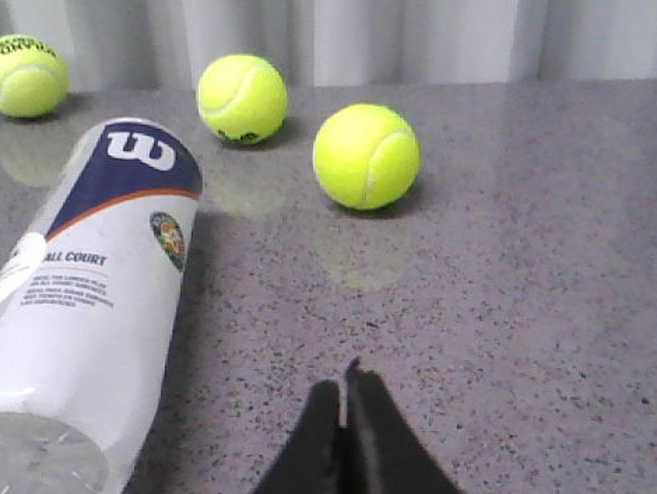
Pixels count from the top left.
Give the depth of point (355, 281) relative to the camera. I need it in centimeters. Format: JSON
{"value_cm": 37.9}
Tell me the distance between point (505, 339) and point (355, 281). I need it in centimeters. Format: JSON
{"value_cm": 8.7}
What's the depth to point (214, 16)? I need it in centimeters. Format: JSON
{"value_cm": 62.3}
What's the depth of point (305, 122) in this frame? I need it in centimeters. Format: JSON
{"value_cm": 58.0}
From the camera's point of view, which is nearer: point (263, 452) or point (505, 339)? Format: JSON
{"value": "point (263, 452)"}
